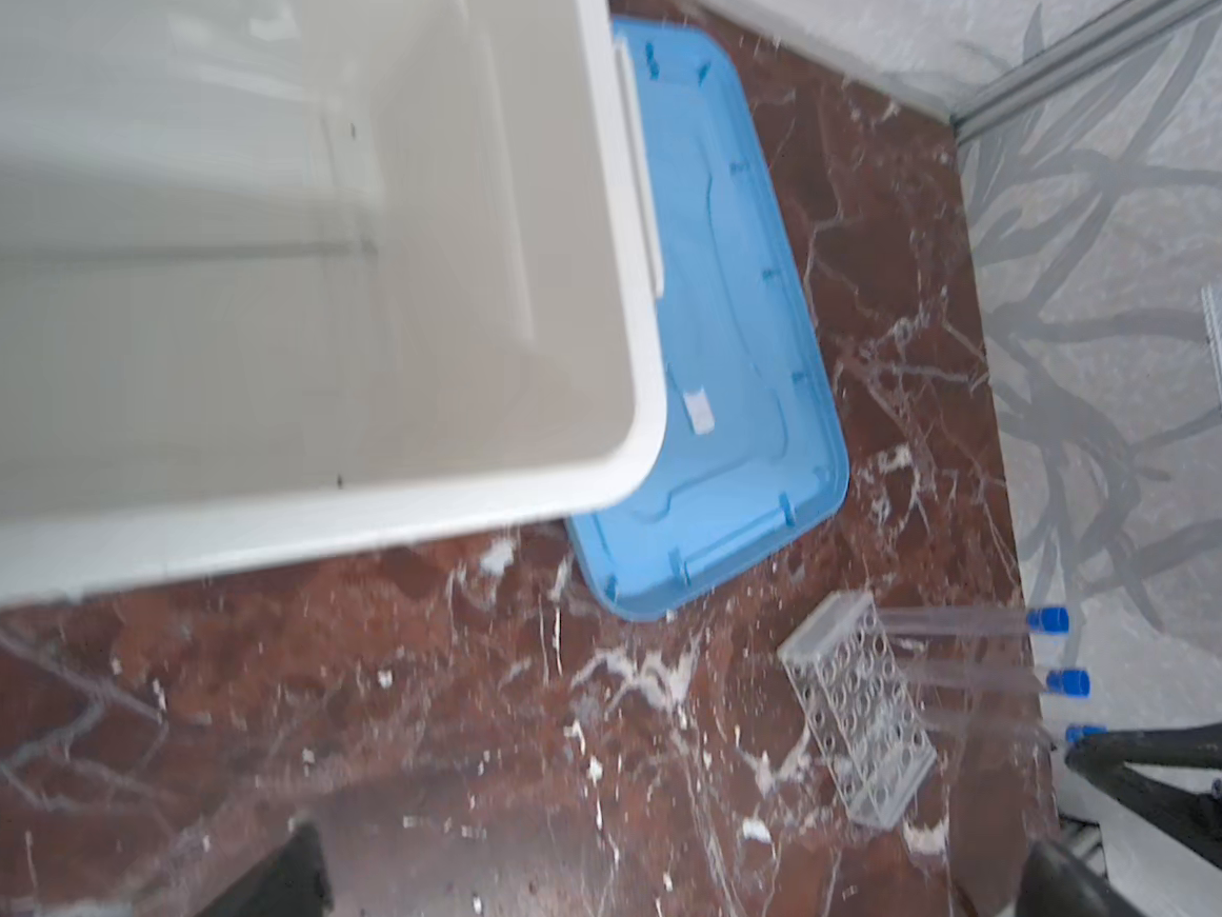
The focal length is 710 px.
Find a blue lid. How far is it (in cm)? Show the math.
Position in the image: (746, 478)
Endpoints: (699, 595), (746, 98)
Apparent size = sqrt((746 - 699)**2 + (595 - 98)**2) = 499 px
Physical size ~ 34.0 cm
Distance from the camera = focal length * physical size / apparent size = 710 * 34.0 / 499 = 48.4 cm
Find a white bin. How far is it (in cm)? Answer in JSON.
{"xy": [157, 263], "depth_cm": 29.7}
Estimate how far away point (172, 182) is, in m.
0.304
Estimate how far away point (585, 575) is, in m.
0.395
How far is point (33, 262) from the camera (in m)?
0.273
